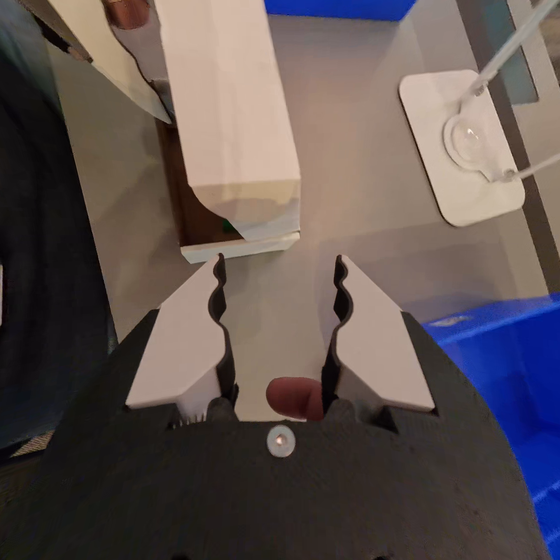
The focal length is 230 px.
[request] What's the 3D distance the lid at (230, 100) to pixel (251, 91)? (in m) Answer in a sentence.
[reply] The lid at (230, 100) and pixel (251, 91) sit about 0.012 m from each other.
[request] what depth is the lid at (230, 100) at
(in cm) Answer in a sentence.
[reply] Looking through the camera, the lid at (230, 100) is about 11.1 cm away.
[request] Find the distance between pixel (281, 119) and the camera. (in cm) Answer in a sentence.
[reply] The z-distance from the camera to pixel (281, 119) is 11.5 cm.
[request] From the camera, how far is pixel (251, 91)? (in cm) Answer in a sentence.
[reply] The z-distance from the camera to pixel (251, 91) is 11.3 cm.
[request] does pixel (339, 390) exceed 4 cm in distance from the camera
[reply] Yes
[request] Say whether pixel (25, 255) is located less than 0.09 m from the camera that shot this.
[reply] No
